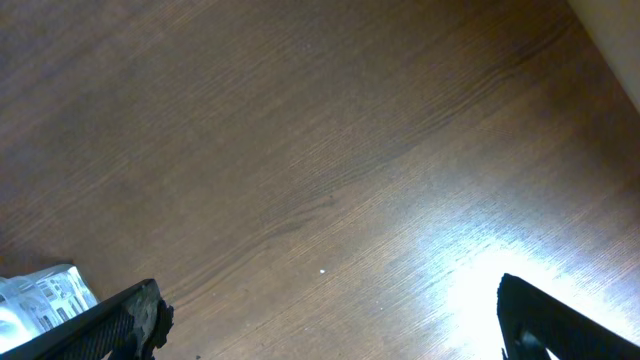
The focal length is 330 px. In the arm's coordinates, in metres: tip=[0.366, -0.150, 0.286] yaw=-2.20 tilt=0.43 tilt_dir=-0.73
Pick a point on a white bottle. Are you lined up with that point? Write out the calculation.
White bottle: at (47, 296)
Spot straight below the gripper: (306, 208)
Error right in the picture ~ -0.267 m
Error up in the picture ~ -0.088 m
Picture right, in the arm's axes = (cos(yaw), sin(yaw)) = (cos(-2.20), sin(-2.20)) = (-0.589, -0.808)
Picture up, in the arm's axes = (-sin(yaw), cos(yaw)) = (0.808, -0.589)
Move = error right * picture right + error up * picture up = -0.267 * (-0.589, -0.808) + (-0.088) * (0.808, -0.589) = (0.086, 0.268) m
Target = tip + move = (0.366, -0.150) + (0.086, 0.268) = (0.452, 0.118) m
Length of the move = sqrt(0.086**2 + 0.268**2) = 0.281 m
Lined up (within 0.02 m)? 0.281 >= 0.02, so no
